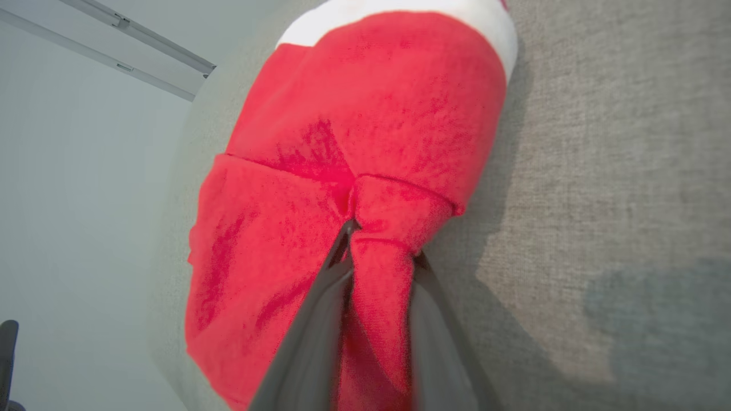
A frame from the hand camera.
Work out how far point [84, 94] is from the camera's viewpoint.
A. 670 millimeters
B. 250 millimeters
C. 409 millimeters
A
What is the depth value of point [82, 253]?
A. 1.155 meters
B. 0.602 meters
B
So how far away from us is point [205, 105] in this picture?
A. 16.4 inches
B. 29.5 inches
A
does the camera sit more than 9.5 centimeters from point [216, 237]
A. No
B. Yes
B
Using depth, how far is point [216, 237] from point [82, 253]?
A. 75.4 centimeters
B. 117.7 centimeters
A
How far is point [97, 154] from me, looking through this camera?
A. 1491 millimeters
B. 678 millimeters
B
